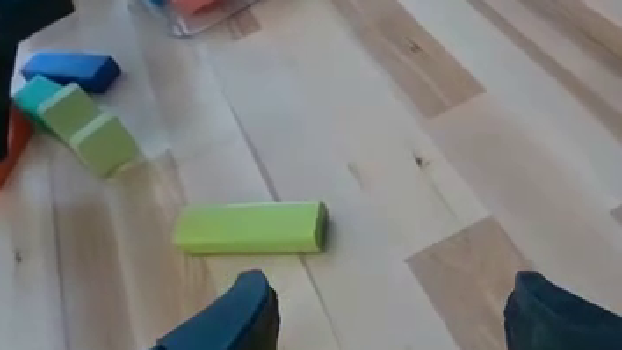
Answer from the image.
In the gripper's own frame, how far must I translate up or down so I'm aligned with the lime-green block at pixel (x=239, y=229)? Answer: Down: 0.052 m
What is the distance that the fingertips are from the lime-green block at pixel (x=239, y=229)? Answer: Around 0.179 m
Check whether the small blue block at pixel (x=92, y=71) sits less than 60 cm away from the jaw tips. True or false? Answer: True
